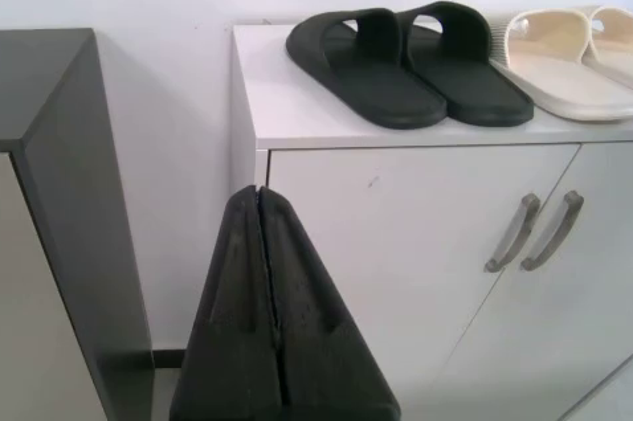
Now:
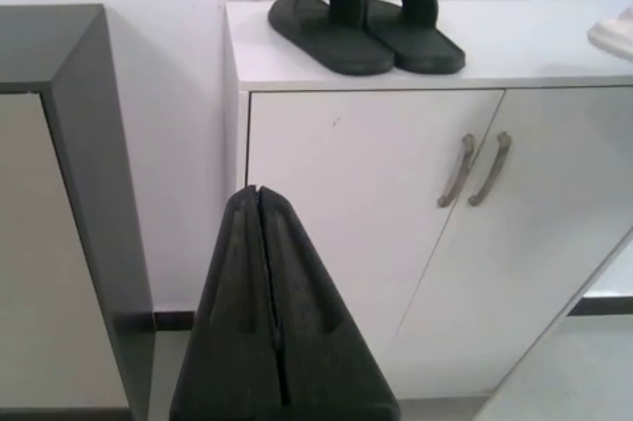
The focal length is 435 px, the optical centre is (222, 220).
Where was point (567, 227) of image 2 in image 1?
out of view
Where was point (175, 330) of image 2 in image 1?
[177, 367]
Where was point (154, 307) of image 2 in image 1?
[152, 345]
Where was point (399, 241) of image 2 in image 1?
[437, 308]
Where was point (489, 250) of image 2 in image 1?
[540, 315]
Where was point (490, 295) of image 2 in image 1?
[535, 359]
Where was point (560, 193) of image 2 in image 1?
[632, 255]
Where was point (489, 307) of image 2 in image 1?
[533, 370]
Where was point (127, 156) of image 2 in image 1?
[123, 192]
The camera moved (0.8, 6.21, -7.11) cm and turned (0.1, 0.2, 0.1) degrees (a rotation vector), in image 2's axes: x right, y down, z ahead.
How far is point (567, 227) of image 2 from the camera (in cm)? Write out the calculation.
In image 1: out of view, so can't triangulate
Estimated depth ≈ 50.2 cm
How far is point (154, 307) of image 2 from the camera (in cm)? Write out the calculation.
In image 1: (152, 345)
Lens distortion: small
Corrected for the turn = (152, 345) rotated by (-0.1, -0.2, -0.1) degrees = (151, 346)
Parallax in y = 346 - 307 = 39 px
Pixels from centre = 346 - 220 = 126 px
Depth = (focal length * move down - pixels from centre * move ahead) / parallax = (435 * 6.21 - 126 * (-7.11)) / 39 = (2701.35 - (-895.86)) / 39 = 3597.21 / 39 = 92.2 cm
